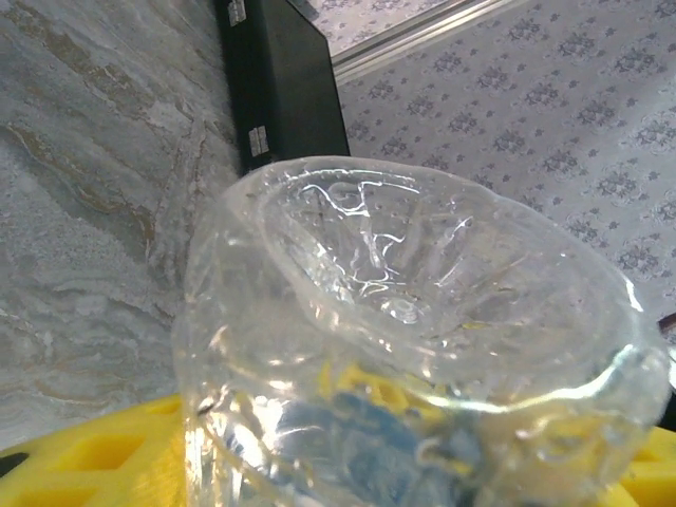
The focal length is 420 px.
### Given the spot at pixel 132,152 and the spot at pixel 289,130, return the one farther from the camera. Tell me briefly.
Probably the spot at pixel 289,130.

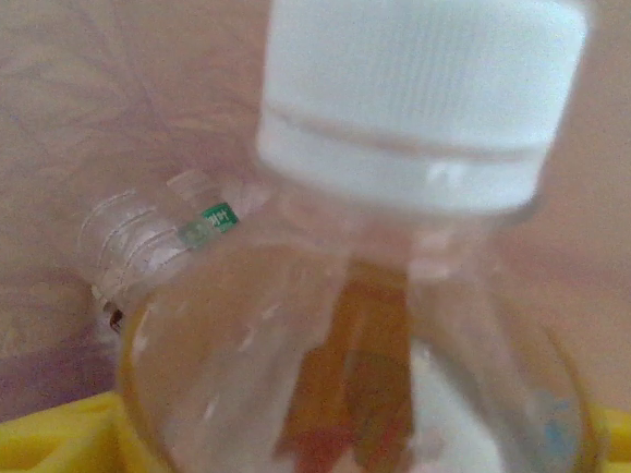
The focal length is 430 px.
### Given the spot at pixel 148,280 and the spot at pixel 604,439, return the one farther from the camera. Tell me briefly.
Probably the spot at pixel 148,280.

